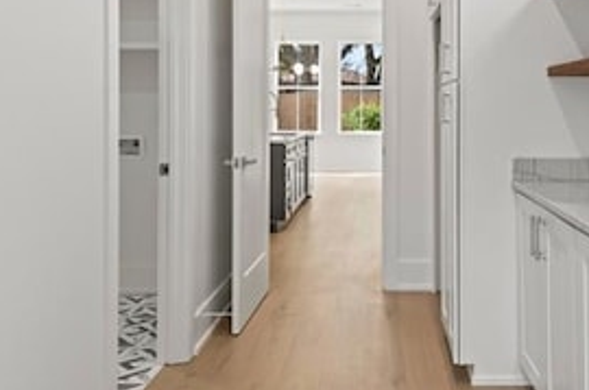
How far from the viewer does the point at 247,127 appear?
3923 millimetres

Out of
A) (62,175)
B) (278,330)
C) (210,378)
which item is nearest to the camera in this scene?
(62,175)

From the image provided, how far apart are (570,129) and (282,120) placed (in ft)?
32.4

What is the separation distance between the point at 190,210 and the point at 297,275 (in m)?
1.86

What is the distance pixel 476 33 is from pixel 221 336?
6.75ft

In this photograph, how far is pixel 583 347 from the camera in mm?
2042

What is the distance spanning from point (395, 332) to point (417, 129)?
52.1 inches

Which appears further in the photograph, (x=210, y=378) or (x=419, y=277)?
(x=419, y=277)

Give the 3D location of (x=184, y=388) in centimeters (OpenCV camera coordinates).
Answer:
(-44, 79, 323)

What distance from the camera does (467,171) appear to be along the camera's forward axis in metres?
2.98

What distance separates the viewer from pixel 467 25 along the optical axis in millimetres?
2900

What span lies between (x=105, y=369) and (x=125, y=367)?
98cm

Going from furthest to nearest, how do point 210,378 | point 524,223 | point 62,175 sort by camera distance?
1. point 210,378
2. point 524,223
3. point 62,175

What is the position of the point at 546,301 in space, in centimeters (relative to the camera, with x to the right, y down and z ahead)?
(89, 37, 250)

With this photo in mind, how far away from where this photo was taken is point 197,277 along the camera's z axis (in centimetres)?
371

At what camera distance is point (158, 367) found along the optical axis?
3.49 metres

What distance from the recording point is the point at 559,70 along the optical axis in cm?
276

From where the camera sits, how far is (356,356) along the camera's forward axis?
11.5ft

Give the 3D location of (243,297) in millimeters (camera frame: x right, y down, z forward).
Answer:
(-249, 520, 3943)

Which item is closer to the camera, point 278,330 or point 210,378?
point 210,378

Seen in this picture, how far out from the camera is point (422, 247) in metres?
4.61

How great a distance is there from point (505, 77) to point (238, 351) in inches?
72.4
